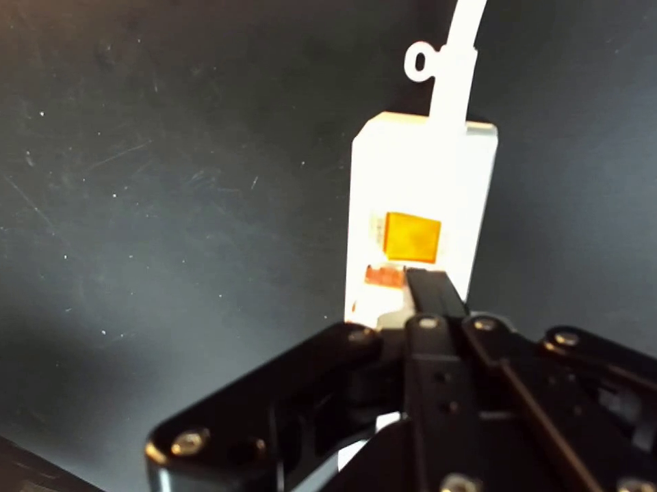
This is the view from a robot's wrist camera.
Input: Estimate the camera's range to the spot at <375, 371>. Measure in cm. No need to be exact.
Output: 12 cm.
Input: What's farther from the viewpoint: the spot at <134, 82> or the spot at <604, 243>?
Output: The spot at <134, 82>.
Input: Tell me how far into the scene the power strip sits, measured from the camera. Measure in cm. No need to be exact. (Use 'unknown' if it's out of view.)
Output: 19 cm.
